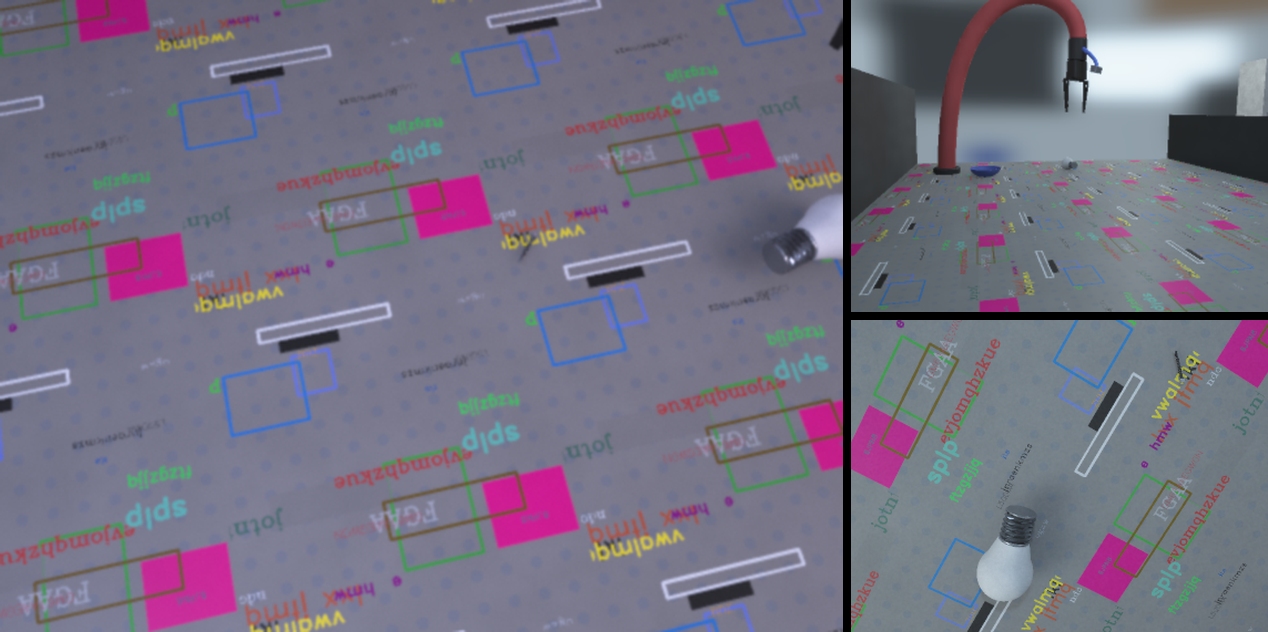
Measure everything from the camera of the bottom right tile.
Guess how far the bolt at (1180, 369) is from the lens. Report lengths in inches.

Along the camera's viewing axis, the bolt at (1180, 369) is 13.0 in out.

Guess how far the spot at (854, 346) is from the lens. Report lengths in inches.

Along the camera's viewing axis, the spot at (854, 346) is 12.5 in out.

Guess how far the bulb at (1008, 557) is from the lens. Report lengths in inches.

Along the camera's viewing axis, the bulb at (1008, 557) is 12.7 in out.

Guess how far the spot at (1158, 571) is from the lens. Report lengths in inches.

Along the camera's viewing axis, the spot at (1158, 571) is 14.7 in out.

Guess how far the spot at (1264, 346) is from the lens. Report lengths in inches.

Along the camera's viewing axis, the spot at (1264, 346) is 13.0 in out.

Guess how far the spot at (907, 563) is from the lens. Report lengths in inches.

Along the camera's viewing axis, the spot at (907, 563) is 14.2 in out.

